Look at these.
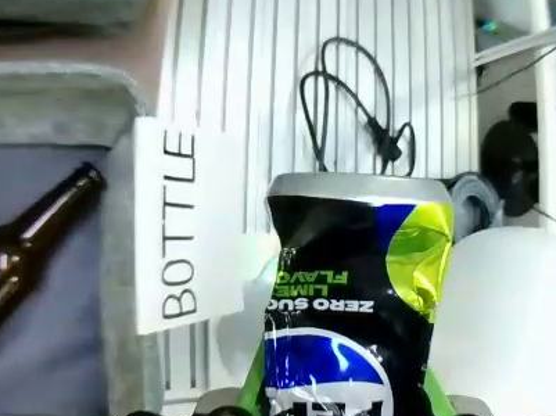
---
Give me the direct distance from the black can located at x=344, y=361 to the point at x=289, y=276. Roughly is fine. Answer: 25 millimeters.
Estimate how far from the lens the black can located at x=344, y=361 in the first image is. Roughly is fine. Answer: 114 millimeters.
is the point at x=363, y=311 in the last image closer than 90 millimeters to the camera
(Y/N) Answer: N.
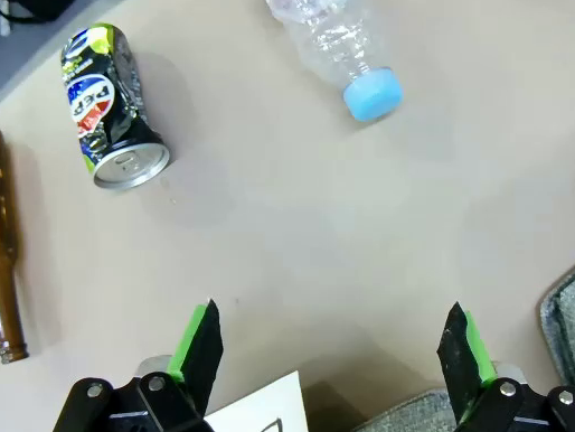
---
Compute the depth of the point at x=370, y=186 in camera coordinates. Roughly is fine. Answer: 216 millimeters.
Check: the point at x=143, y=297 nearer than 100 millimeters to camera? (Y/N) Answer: N.
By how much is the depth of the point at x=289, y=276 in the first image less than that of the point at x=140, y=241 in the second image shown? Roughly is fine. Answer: 93 millimeters.
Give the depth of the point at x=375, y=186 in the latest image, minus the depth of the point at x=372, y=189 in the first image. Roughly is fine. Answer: 96 millimeters.
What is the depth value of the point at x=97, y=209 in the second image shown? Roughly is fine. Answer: 221 millimeters.
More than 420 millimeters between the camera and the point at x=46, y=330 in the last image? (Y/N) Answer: N.
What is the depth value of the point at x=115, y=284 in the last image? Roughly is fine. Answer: 211 millimeters.
